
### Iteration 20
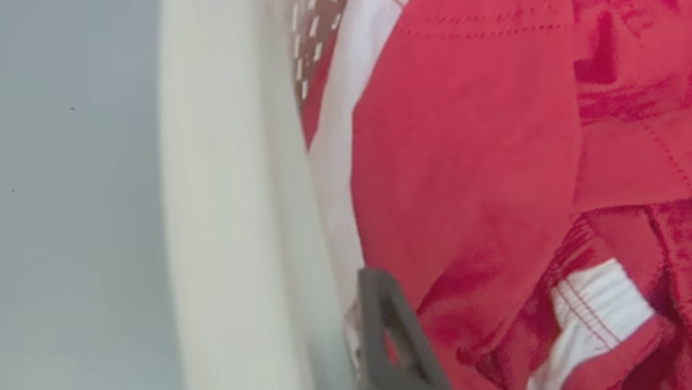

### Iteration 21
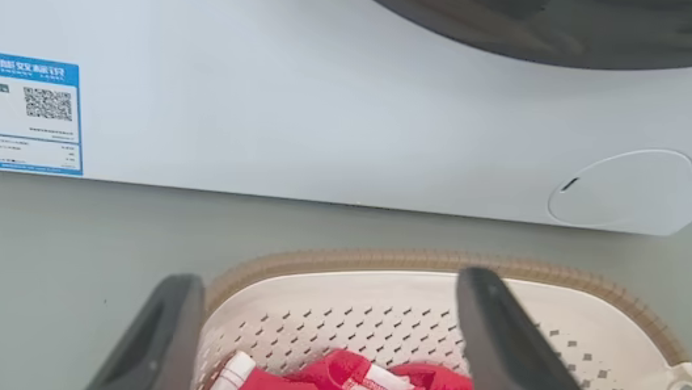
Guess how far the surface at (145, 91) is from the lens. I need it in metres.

About 0.392 meters.

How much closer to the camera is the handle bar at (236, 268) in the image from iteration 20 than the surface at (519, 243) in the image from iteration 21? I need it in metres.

0.527 meters.

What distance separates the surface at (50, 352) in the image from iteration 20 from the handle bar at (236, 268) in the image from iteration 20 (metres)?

About 0.183 meters.

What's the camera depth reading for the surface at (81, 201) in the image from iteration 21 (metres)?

About 0.478 meters.

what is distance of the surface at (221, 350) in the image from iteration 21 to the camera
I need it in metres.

About 0.366 meters.

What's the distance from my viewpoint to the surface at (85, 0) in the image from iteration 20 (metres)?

About 0.217 meters.

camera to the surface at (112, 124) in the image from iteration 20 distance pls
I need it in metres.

About 0.215 meters.

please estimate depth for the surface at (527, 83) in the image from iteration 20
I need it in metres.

About 0.168 meters.

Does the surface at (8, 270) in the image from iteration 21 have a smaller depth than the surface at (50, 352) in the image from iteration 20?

Nope.

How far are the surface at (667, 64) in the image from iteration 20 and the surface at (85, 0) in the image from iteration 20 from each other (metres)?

About 0.185 meters.

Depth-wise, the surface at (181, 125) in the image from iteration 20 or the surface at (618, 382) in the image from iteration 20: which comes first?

The surface at (181, 125) in the image from iteration 20.

